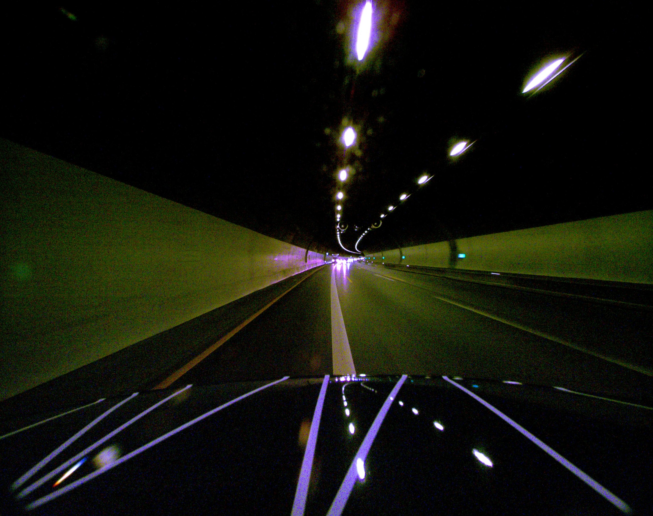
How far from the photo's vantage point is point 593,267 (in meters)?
11.2

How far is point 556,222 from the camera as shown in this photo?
12656mm

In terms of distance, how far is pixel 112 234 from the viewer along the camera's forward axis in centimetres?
414

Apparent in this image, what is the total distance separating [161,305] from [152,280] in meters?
0.62

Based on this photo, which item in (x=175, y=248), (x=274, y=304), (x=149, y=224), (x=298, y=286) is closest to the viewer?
(x=149, y=224)

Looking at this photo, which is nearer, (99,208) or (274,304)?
(99,208)

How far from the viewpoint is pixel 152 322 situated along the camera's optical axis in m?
4.90

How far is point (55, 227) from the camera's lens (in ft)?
10.8

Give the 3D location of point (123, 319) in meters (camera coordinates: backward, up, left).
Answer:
(-4.31, -1.11, 3.84)

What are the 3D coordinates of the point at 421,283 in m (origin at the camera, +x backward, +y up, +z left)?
(-14.79, -1.49, -6.02)

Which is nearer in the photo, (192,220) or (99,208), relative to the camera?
(99,208)

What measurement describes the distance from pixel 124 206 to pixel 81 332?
2.23 metres

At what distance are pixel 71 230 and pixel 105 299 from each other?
128 centimetres

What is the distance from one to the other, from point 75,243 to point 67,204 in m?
0.58

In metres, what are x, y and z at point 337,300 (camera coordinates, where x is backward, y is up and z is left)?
(-9.01, -1.58, -0.40)

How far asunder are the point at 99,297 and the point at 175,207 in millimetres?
2510

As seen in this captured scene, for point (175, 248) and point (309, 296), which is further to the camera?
point (309, 296)

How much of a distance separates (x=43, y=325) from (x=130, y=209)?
2.24 meters

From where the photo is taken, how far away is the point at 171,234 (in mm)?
5666

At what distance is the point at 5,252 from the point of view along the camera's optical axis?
2.82m

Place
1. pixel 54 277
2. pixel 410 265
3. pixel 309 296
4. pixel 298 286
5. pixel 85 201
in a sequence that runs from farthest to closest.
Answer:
pixel 410 265
pixel 298 286
pixel 309 296
pixel 85 201
pixel 54 277

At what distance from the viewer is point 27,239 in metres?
3.01

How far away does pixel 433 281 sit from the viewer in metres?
16.0
